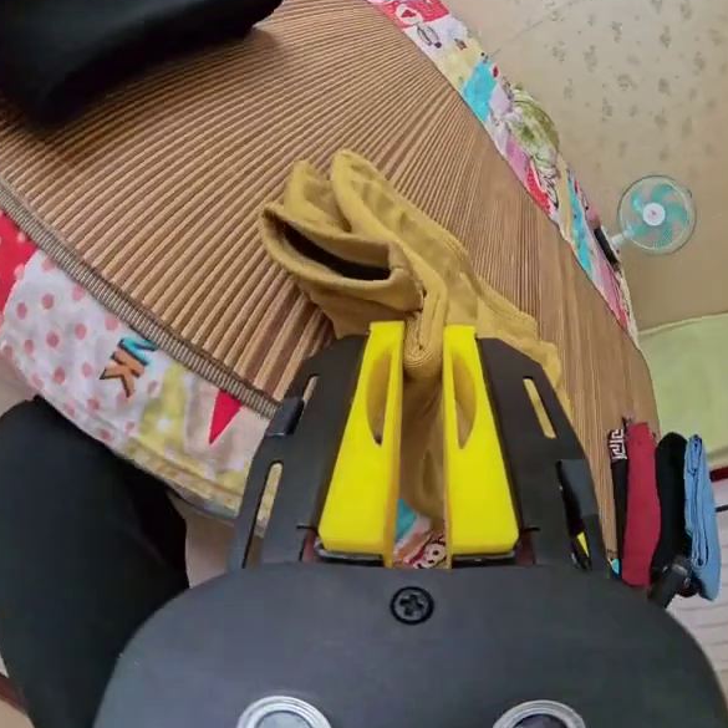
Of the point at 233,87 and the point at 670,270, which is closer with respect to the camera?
the point at 233,87

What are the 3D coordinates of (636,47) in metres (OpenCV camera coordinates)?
(1.029, -1.267, 0.737)

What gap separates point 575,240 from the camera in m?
0.981

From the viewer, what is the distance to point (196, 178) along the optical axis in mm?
236

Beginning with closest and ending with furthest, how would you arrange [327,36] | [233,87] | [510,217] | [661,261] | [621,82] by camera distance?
[233,87]
[327,36]
[510,217]
[621,82]
[661,261]

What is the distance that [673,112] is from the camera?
2.809 ft

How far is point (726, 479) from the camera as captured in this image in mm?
1364

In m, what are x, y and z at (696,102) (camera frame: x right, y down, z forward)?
(1.373, -1.114, 0.763)

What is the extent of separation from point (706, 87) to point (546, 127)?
0.839 meters

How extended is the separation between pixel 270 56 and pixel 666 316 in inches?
98.31

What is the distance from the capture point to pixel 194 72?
253 mm

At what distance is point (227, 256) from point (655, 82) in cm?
176.1

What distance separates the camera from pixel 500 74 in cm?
105.5

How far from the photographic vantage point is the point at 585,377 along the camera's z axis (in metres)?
0.669

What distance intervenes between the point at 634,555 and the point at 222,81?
1024 millimetres

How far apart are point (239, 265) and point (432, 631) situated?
0.822 feet

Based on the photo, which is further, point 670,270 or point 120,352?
point 670,270

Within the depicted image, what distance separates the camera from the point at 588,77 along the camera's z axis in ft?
3.078

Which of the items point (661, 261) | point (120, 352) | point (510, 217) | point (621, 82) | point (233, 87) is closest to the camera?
point (120, 352)

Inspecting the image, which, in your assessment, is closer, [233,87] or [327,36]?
[233,87]

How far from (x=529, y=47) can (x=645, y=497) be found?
1.635 metres

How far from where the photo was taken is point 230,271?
240mm

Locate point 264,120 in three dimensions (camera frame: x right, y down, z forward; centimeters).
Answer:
(-10.8, -23.4, 29.2)
